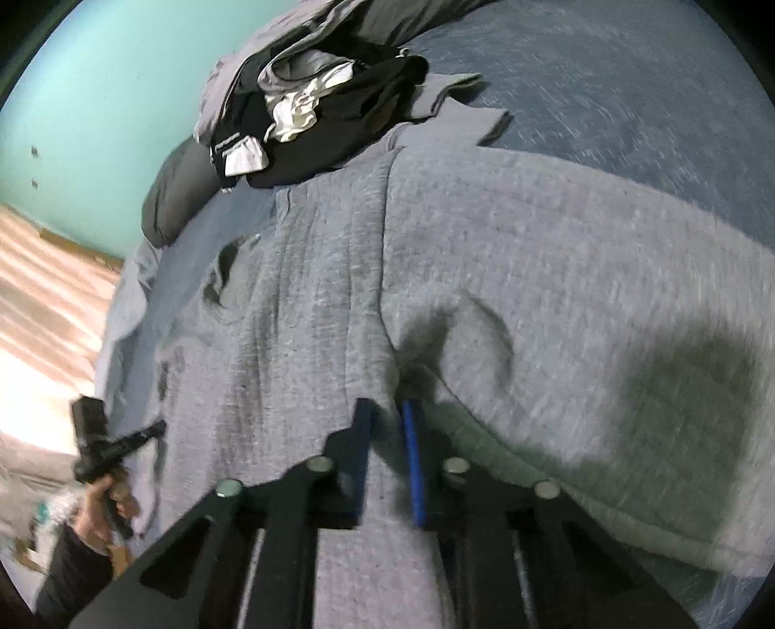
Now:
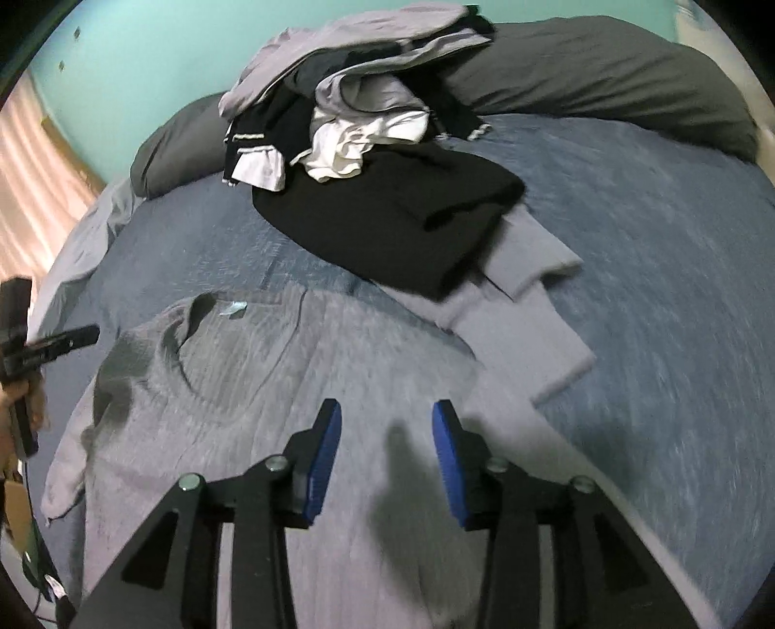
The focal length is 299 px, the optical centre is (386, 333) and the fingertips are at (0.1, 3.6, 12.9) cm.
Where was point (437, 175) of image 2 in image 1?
[364, 88]
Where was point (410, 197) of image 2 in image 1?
[352, 110]
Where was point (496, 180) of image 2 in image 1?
[399, 66]
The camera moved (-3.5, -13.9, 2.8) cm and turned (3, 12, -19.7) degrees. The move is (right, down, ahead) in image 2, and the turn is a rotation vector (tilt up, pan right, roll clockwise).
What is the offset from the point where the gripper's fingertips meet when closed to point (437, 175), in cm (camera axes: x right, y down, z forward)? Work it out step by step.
Match in image 1: (364, 88)
Lens distortion: too large to triangulate
Estimated depth ≈ 26.9 cm
Right of the camera ≈ 5.1 cm
Down from the camera ≈ -16.0 cm
Offset = (right, down, depth) - fingertips = (5.1, -16.0, 26.9) - (0.1, 3.6, 12.9) = (5.0, -19.6, 14.0) cm
Would closing now pinch that exact spot? no
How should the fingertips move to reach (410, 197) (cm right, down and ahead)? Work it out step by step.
Match in image 1: (352, 110)
Lens distortion: too large to triangulate
Estimated depth ≈ 27.3 cm
Right of the camera ≈ 2.3 cm
Down from the camera ≈ -13.5 cm
Offset = (right, down, depth) - fingertips = (2.3, -13.5, 27.3) - (0.1, 3.6, 12.9) = (2.2, -17.1, 14.4) cm
Would closing now pinch that exact spot? no
